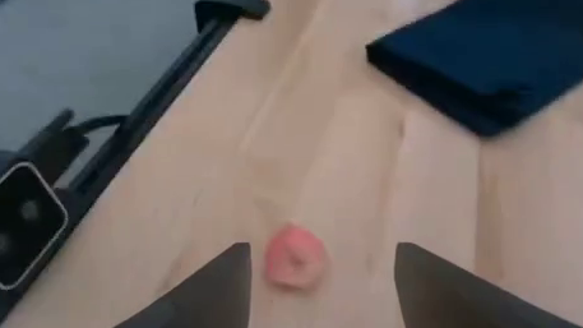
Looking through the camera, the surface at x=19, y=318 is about 17 cm away.
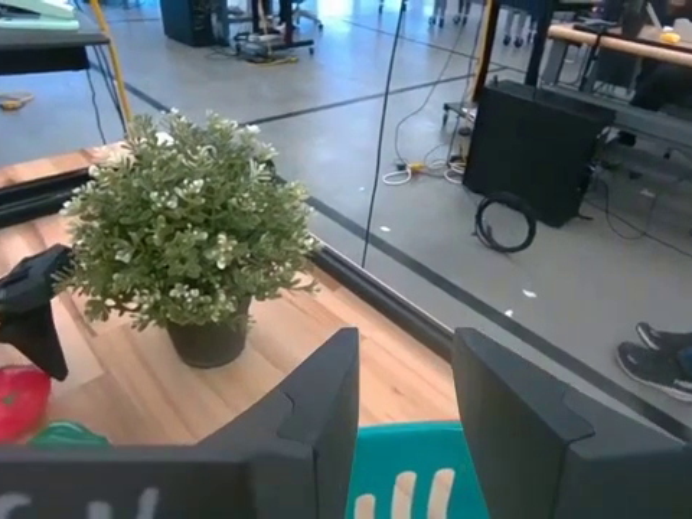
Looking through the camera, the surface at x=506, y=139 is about 222 cm away.
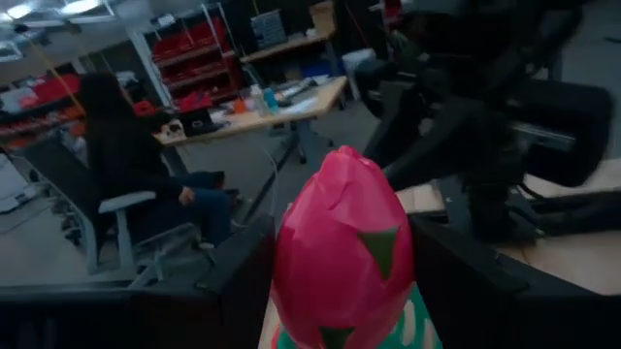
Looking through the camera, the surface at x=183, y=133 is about 218 cm away.
